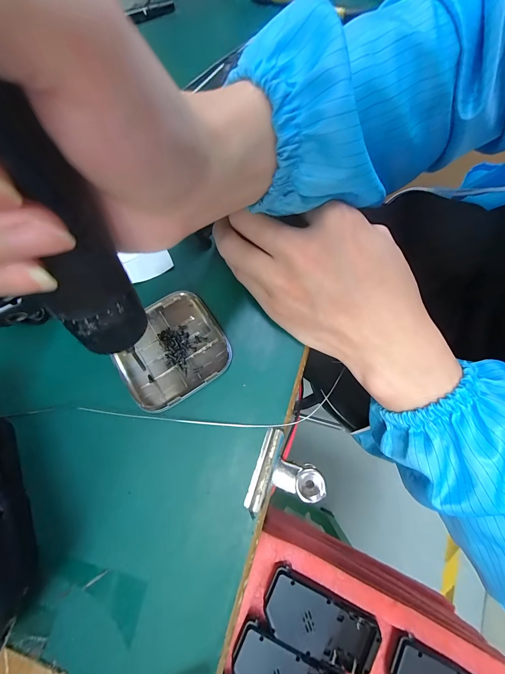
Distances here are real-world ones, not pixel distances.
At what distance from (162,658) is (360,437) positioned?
388mm

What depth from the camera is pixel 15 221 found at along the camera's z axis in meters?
0.075

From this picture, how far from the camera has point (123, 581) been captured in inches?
6.96

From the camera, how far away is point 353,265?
0.166 meters

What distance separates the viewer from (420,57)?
162mm

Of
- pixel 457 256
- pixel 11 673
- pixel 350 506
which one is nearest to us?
pixel 11 673

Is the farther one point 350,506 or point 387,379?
point 350,506

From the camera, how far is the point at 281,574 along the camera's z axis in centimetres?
30.3

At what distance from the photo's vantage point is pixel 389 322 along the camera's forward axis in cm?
17.2

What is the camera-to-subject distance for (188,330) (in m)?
0.211

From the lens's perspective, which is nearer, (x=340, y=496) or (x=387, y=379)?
(x=387, y=379)

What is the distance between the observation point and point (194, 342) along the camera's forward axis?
8.20 inches

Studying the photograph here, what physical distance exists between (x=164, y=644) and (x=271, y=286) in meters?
0.215

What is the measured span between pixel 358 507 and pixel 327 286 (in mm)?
681

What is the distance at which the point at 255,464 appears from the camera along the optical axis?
0.190 meters

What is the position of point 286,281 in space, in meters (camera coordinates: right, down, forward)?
(0.020, -0.033, 0.176)

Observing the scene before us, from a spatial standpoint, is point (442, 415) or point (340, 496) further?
point (340, 496)

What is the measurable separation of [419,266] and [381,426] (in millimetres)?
240

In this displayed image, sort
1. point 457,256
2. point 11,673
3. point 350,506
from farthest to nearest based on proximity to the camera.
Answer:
point 350,506 > point 457,256 > point 11,673

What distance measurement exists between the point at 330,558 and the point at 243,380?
0.261 meters

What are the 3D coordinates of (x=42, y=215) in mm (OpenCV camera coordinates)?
(-55, -32, 78)

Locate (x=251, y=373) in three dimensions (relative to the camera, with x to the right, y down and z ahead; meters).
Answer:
(-0.001, 0.025, 0.205)
